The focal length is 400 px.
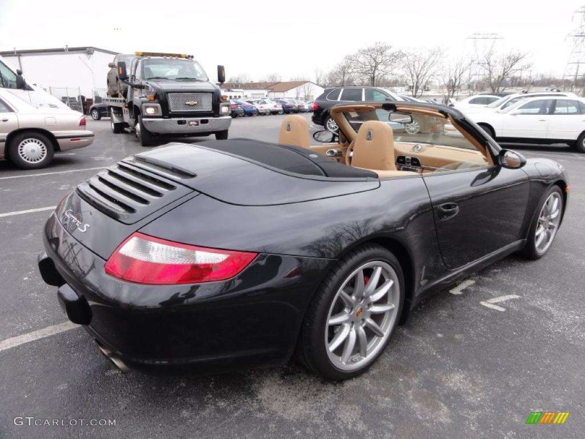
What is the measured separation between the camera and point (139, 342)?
5.15 feet

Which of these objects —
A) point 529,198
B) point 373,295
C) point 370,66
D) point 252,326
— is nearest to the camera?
point 252,326

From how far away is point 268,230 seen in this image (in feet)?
5.54

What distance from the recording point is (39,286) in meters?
3.03

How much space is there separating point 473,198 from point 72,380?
259 cm

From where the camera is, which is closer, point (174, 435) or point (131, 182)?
point (174, 435)

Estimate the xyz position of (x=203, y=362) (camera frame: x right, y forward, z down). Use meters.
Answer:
(-0.37, 1.66, 0.59)

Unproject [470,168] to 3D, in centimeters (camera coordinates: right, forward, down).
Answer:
(125, 284, -36)

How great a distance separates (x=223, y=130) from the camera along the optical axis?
1073 cm

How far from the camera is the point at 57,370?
212 centimetres

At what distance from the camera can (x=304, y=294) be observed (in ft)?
5.71

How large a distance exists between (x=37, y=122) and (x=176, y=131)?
10.3 feet

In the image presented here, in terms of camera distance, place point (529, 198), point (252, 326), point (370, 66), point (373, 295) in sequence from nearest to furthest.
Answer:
1. point (252, 326)
2. point (373, 295)
3. point (529, 198)
4. point (370, 66)

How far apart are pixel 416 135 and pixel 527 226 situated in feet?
4.07

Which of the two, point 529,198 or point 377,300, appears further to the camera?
point 529,198

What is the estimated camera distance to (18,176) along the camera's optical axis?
6.91 meters

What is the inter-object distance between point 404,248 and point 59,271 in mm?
1740

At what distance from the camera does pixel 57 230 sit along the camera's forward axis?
209 cm

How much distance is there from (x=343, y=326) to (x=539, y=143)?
12.9 metres

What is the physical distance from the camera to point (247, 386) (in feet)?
6.73

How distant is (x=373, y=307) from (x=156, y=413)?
1.18 metres

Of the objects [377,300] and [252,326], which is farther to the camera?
[377,300]

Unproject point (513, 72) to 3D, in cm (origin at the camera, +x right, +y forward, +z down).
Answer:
(2580, 4703, -1719)
